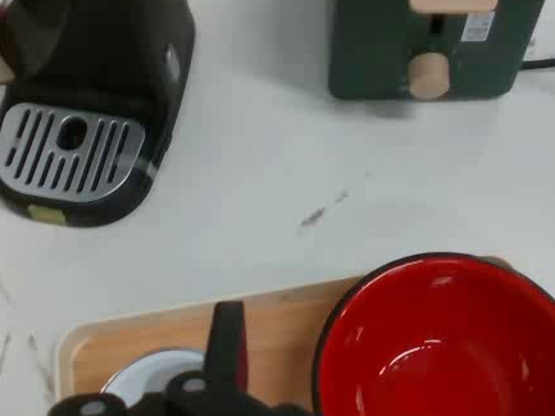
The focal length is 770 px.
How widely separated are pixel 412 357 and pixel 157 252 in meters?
0.184

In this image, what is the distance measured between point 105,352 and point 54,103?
0.183 m

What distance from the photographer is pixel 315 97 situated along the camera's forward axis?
57.9 cm

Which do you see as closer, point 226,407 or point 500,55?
point 226,407

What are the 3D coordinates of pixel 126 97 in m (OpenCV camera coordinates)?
(-0.106, -0.077, 0.547)

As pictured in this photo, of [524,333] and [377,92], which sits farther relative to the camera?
[377,92]

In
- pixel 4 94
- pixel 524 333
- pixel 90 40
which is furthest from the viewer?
pixel 4 94

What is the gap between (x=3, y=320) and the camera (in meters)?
0.514

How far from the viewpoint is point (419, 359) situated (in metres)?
0.472

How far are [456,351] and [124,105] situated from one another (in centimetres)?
27.9

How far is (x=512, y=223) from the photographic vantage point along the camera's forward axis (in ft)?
1.741

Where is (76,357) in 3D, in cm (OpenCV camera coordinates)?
(-12.9, 9.6, 49.7)

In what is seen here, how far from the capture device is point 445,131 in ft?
1.848

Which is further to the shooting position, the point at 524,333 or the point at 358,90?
the point at 358,90

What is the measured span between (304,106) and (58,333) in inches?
9.31

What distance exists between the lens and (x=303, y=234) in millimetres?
531

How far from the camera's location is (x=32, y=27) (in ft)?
1.292

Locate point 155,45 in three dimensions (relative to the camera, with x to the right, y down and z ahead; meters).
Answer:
(-0.079, -0.106, 0.509)

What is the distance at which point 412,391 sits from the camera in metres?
0.465

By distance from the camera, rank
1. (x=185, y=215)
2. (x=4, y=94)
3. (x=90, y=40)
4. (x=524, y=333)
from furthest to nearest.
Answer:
(x=4, y=94), (x=185, y=215), (x=90, y=40), (x=524, y=333)

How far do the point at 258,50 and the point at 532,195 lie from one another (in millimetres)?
230

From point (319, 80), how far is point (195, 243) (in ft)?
0.524

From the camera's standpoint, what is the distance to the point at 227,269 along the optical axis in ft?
1.710
